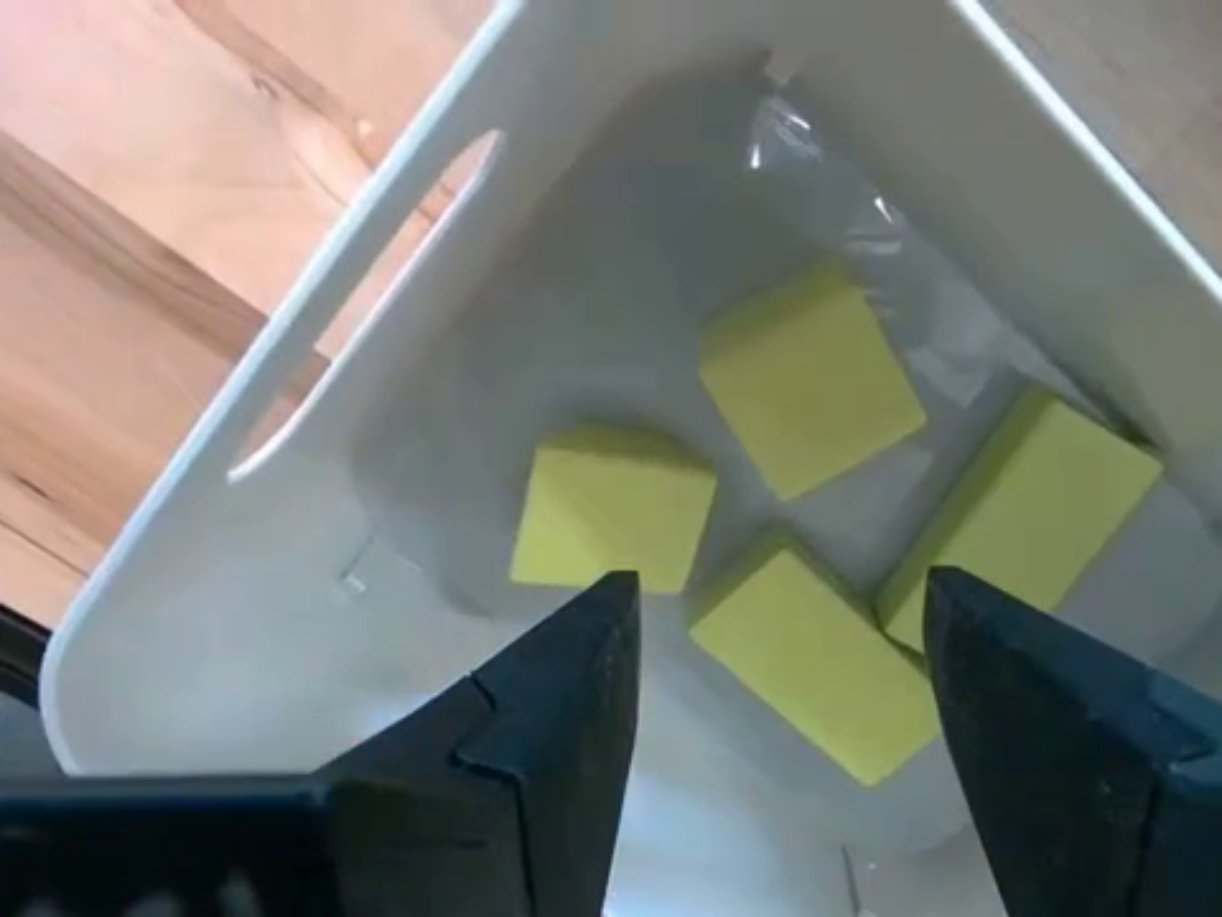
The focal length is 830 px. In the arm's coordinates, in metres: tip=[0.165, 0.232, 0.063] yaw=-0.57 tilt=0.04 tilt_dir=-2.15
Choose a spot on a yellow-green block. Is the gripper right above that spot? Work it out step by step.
Yellow-green block: at (803, 373)
Where the gripper would land: (772, 457)
Error right in the picture ≈ 0.005 m
Error up in the picture ≈ 0.016 m
Picture right, in the arm's axes = (cos(yaw), sin(yaw)) = (cos(-0.57), sin(-0.57)) = (0.842, -0.540)
Picture up, in the arm's axes = (-sin(yaw), cos(yaw)) = (0.540, 0.842)
Move = error right · picture right + error up · picture up = 0.005 · (0.842, -0.540) + 0.016 · (0.540, 0.842) = (0.013, 0.011) m
Goal = tip + move = (0.165, 0.232) + (0.013, 0.011) = (0.178, 0.243) m
Length of the move = √(0.013² + 0.011²) = 0.017 m
Lined up (within 0.02 m)? 0.017 < 0.02, so yes
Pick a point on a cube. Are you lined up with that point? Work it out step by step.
Cube: at (622, 485)
Where the gripper would land: (772, 457)
Error right in the picture ≈ -0.029 m
Error up in the picture ≈ -0.008 m
Picture right, in the arm's axes = (cos(yaw), sin(yaw)) = (cos(-0.57), sin(-0.57)) = (0.842, -0.540)
Picture up, in the arm's axes = (-sin(yaw), cos(yaw)) = (0.540, 0.842)
Move = error right · picture right + error up · picture up = -0.029 · (0.842, -0.540) + (-0.008) · (0.540, 0.842) = (-0.029, 0.009) m
Goal = tip + move = (0.165, 0.232) + (-0.029, 0.009) = (0.136, 0.241) m
Length of the move = √((-0.029)² + 0.009²) = 0.030 m
Lined up (within 0.02 m)? 0.030 ≥ 0.02, so no
